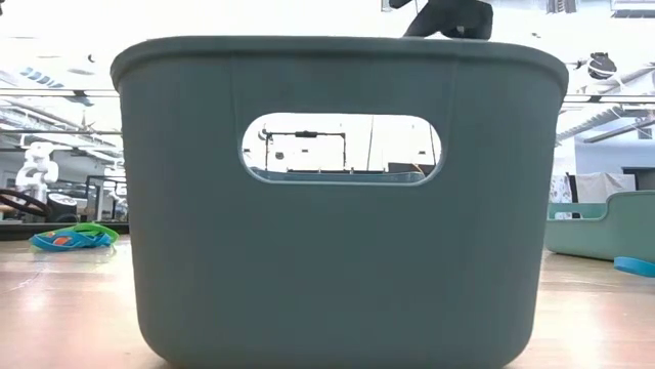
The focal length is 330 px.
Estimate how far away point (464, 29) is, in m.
0.372
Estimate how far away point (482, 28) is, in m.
0.344
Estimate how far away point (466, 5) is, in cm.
31.4
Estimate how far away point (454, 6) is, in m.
0.318
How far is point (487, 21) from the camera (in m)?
0.342
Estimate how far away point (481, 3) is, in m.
0.343
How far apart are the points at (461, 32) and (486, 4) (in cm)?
4.0
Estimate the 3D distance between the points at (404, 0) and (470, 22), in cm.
9.3
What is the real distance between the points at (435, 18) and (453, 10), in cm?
1.8
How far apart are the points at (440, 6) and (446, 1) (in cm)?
0.8
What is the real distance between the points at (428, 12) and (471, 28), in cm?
8.0
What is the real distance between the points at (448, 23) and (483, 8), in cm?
5.7
